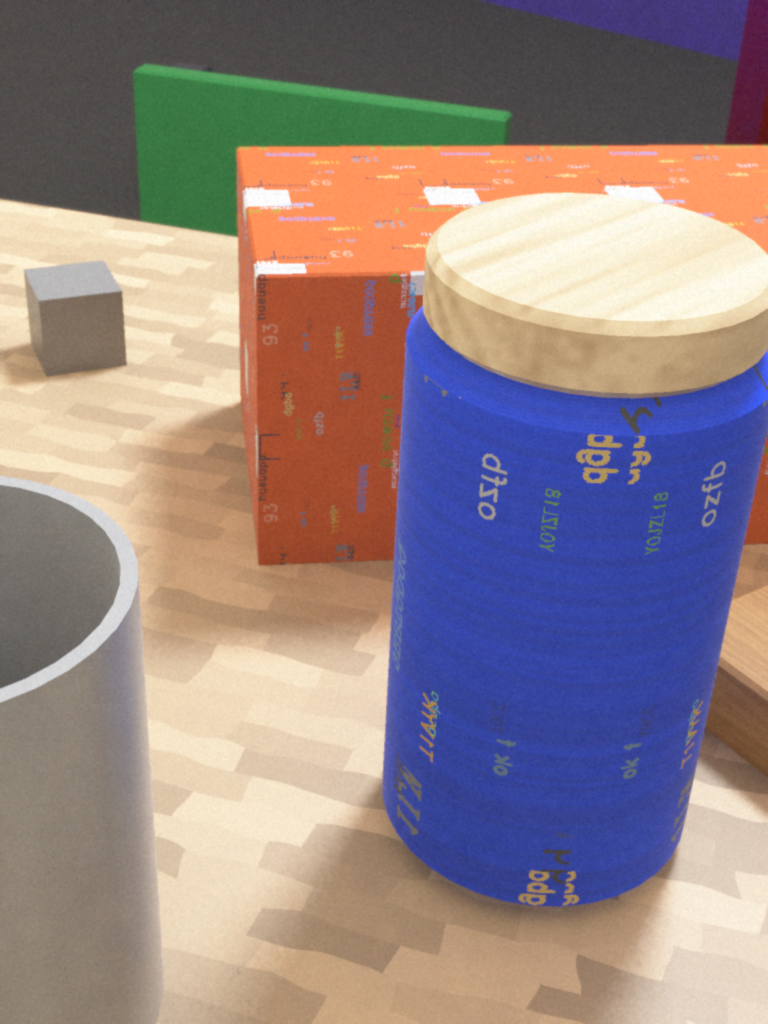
Not the pixel distance, the real one: how far is the jar @ x=568, y=536 from the surface at x=713, y=713? In millimeters, please.
129
How far does the camera sit from the jar @ x=568, y=536? In millimeters, please.
263
At what distance from the camera does the block @ x=75, y=317 appear? In millimeters, please.
525
